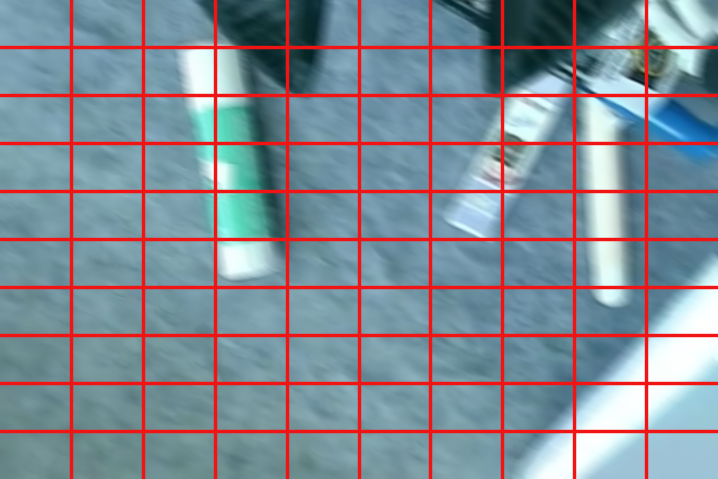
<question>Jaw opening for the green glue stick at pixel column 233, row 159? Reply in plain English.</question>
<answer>I'd put it at 0.019m.</answer>
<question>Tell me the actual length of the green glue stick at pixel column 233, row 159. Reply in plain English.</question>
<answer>0.081m or so.</answer>
